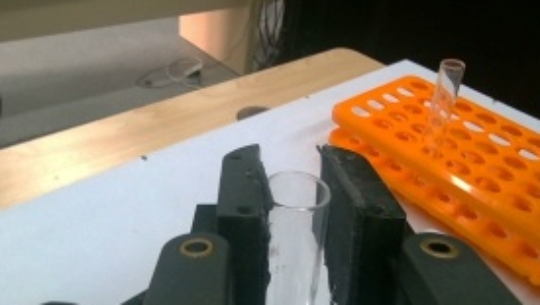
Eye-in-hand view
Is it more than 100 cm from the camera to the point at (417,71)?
nope
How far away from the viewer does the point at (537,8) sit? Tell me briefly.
Approximately 99.2 cm.
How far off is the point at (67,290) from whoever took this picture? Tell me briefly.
About 24.2 cm from the camera.
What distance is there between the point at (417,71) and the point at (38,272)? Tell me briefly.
Best guess: 48.2 cm.
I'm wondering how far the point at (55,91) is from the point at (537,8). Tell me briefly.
Approximately 163.1 cm.
